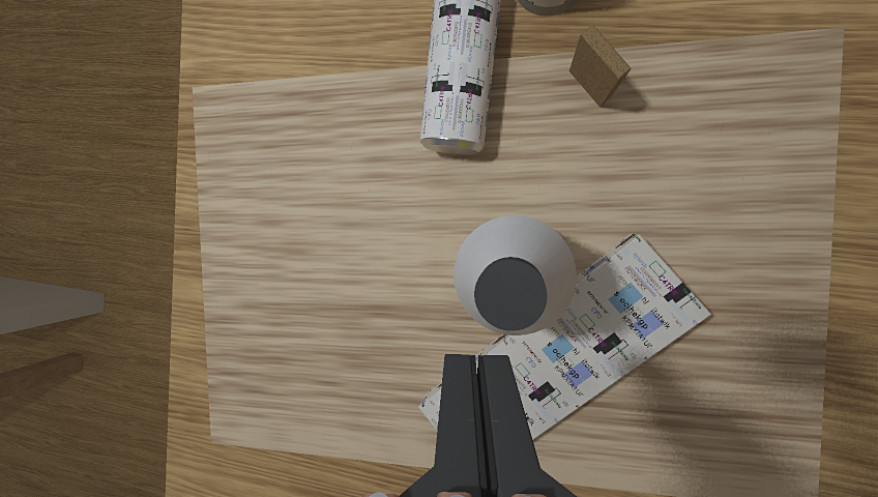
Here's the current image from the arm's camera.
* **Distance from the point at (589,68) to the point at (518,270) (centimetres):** 20.8 centimeters
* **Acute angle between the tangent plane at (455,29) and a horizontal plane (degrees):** 4°
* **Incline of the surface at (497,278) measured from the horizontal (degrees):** 0°
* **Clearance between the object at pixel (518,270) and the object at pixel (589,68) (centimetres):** 10.7 centimeters
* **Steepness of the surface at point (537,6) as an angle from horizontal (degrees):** 90°
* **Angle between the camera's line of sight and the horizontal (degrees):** 78°
